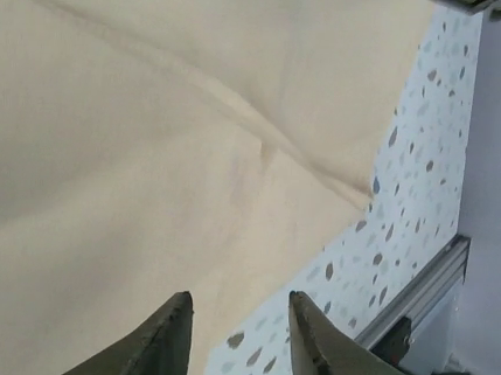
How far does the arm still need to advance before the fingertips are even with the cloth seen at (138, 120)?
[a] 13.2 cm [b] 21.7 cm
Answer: a
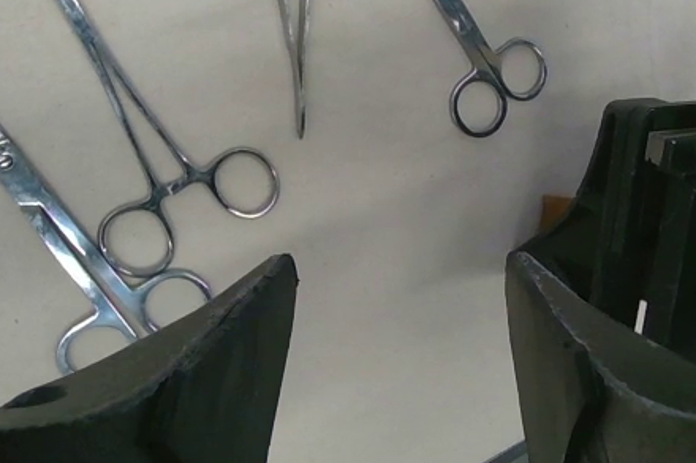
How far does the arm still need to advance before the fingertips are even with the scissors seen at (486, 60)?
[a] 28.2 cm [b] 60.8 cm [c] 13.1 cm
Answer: c
